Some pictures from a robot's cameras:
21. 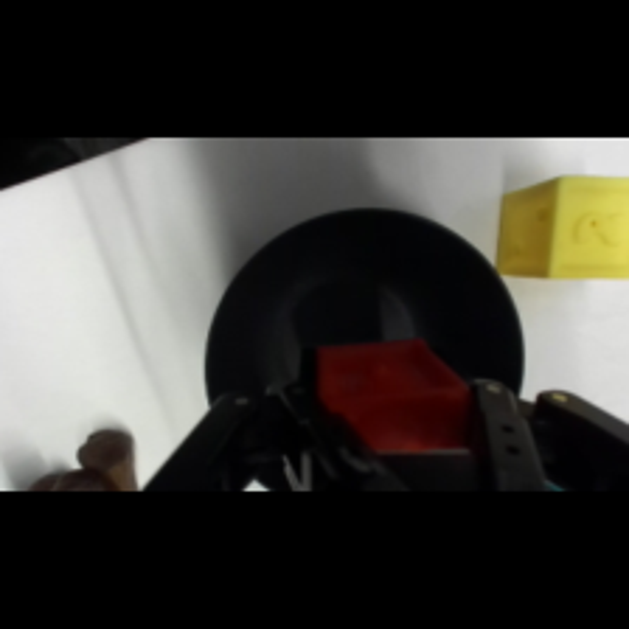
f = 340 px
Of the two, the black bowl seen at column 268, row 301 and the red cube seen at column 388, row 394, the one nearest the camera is the red cube.
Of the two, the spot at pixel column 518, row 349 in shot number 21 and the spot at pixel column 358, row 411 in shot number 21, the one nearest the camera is the spot at pixel column 358, row 411 in shot number 21.
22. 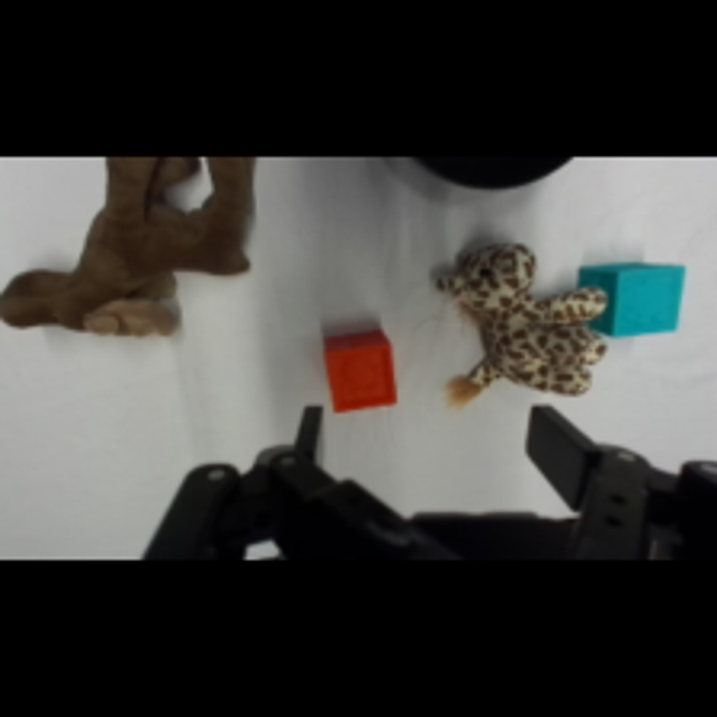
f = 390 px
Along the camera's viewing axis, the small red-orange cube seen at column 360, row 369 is 12.8 inches out.
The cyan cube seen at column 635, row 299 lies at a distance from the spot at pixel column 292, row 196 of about 11.9 inches.
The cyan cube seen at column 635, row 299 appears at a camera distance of 12.7 inches.
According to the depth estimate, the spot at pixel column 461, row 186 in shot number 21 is 9.3 inches from the camera.
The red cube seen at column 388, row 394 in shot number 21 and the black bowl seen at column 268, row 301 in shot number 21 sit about 4.9 inches from each other.
